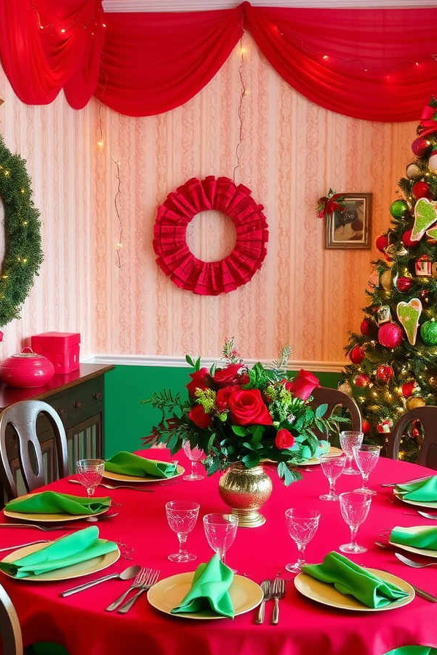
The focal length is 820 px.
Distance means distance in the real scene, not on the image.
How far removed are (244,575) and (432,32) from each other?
12.9 ft

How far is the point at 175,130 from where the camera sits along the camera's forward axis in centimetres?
526

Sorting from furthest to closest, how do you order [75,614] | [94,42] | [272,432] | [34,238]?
[94,42] > [34,238] > [272,432] > [75,614]

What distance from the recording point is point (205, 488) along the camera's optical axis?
8.82ft

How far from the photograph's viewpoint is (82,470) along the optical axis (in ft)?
7.95

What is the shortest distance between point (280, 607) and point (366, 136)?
12.3 feet

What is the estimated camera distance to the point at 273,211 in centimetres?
518

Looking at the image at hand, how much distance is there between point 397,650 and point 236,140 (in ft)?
12.7

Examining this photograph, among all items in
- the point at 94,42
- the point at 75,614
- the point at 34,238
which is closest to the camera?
the point at 75,614

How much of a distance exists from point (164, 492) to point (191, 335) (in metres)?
2.73

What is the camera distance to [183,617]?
68.7 inches

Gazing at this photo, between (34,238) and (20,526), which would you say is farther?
(34,238)

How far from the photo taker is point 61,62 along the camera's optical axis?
4.56 m

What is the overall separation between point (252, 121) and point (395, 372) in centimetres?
185

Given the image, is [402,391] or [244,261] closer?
[402,391]

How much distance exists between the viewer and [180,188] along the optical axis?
17.1 ft

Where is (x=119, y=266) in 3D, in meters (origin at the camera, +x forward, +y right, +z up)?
(5.41, -0.65, 0.40)

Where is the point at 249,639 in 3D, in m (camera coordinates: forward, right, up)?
(1.70, 0.06, -0.64)

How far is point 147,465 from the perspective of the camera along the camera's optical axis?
9.09 feet

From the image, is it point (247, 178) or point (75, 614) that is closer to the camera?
point (75, 614)

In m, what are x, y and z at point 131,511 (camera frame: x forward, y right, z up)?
(2.45, -0.26, -0.55)

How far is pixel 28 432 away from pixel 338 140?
2919mm

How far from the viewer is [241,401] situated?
2.19 m
